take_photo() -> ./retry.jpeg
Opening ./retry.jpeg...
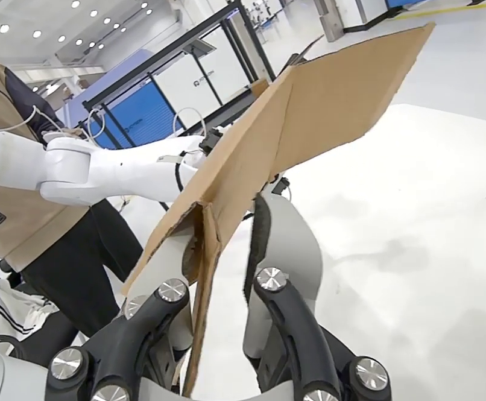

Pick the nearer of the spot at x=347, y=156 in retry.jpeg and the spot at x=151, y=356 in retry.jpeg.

The spot at x=151, y=356 in retry.jpeg.

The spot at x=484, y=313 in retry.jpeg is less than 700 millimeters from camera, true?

Yes.

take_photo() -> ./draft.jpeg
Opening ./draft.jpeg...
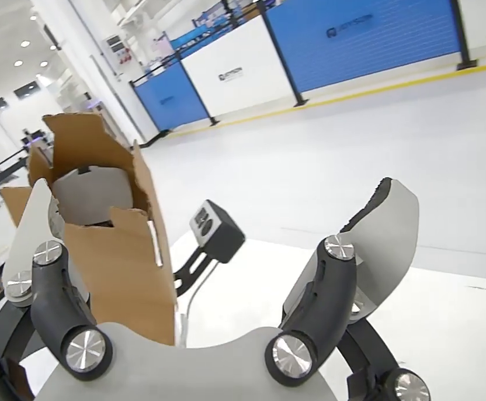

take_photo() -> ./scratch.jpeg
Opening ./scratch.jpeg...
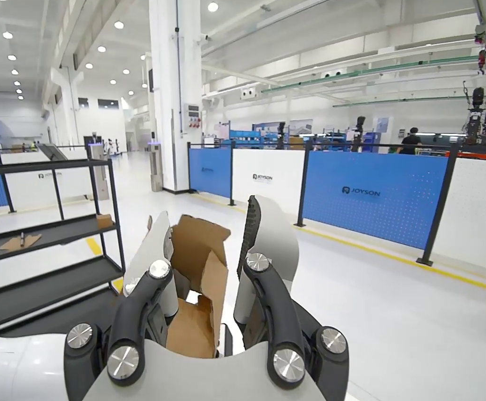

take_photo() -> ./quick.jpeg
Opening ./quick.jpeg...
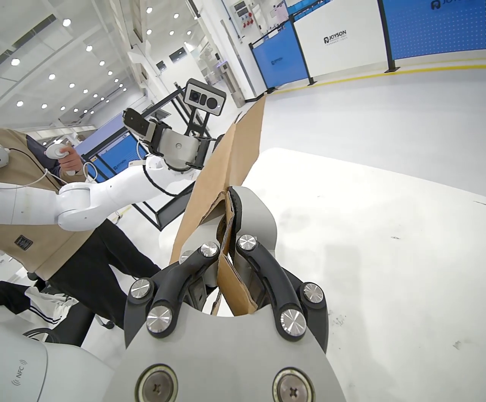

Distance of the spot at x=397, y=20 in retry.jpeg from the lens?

3661 millimeters.

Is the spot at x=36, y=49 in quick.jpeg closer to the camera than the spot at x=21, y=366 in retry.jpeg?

No.

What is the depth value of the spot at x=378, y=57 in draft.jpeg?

2601 millimeters.

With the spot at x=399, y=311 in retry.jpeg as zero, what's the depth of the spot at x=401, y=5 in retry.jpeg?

3353 millimeters.

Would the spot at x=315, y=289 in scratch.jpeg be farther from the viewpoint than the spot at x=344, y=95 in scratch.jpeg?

No.

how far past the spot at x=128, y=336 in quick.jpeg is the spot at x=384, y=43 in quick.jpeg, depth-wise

1972 millimeters.

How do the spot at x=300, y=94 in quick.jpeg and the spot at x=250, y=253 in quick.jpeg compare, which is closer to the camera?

The spot at x=250, y=253 in quick.jpeg.

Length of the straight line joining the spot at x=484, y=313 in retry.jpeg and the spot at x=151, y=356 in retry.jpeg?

327 millimeters.

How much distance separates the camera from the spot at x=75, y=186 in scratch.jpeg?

3672 millimeters.

